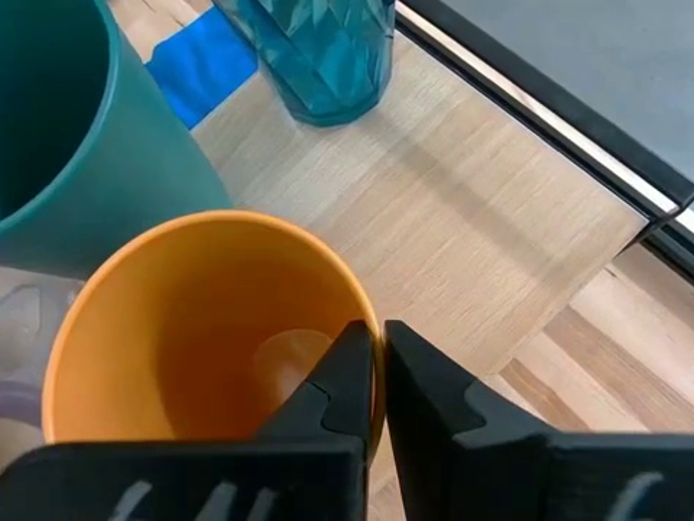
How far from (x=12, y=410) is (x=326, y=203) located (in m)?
0.154

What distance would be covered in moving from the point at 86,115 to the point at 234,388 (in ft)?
0.371

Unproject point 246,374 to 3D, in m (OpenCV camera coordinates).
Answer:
(-0.036, 0.041, 0.167)

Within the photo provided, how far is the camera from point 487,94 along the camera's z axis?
0.225 meters

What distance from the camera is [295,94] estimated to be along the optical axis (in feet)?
0.696

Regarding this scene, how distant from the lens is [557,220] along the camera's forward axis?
21.1 centimetres

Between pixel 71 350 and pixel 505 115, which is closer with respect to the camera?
pixel 71 350

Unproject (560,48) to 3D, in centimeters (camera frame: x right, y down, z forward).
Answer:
(59.9, -59.5, 132.1)

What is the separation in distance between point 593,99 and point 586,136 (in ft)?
4.176

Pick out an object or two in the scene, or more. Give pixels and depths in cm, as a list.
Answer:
- dark green cup [2,132]: 15.8 cm
- orange cup [204,326]: 14.1 cm
- teal tumbler [314,51]: 18.2 cm

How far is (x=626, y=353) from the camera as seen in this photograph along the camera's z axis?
326 millimetres

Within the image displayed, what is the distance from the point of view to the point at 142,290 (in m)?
0.114

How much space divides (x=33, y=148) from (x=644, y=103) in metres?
1.454

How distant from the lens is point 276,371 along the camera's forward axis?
0.168 meters

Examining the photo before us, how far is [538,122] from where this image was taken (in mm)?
212

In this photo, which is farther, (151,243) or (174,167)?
(174,167)

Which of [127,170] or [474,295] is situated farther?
[474,295]

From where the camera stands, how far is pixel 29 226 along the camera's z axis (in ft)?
0.357
